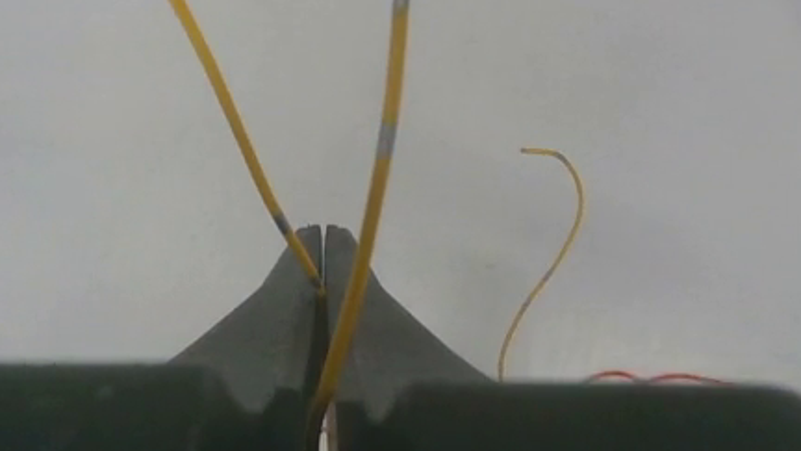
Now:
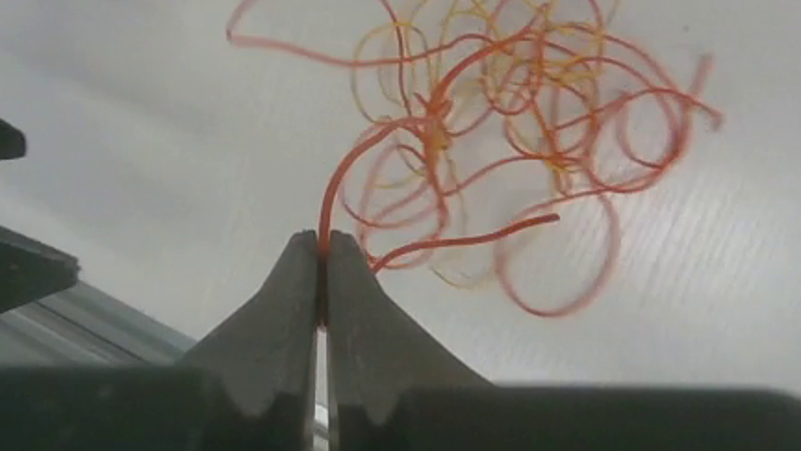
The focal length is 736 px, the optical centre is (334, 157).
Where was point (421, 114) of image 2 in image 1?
hidden
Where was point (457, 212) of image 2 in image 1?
out of view
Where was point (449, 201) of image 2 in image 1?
out of view
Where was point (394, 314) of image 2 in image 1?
on the gripper
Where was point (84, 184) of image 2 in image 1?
out of view
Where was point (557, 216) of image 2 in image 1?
out of view
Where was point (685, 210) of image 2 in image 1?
out of view
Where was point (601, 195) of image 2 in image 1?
out of view
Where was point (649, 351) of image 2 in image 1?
out of view
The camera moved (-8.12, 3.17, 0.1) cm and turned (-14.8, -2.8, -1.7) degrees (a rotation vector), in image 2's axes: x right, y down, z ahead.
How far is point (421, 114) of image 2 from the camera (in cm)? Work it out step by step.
In image 1: hidden, so can't triangulate
Depth by eye ≈ 39.8 cm
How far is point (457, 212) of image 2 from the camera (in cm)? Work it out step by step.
In image 1: out of view, so can't triangulate
Depth by eye ≈ 39.4 cm
